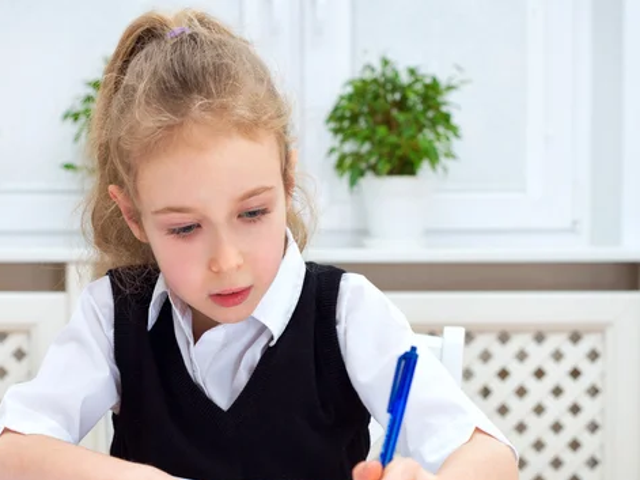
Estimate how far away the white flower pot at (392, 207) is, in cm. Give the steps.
Edges: (392, 176), (392, 248)
True span ≈ 15.3 cm
Apparent span = 248 - 176 = 72 px
Focal length ≈ 1040 px
Distance from the camera = focal length × true span / apparent span = 1040 × 15.3 / 72 = 221.0 cm
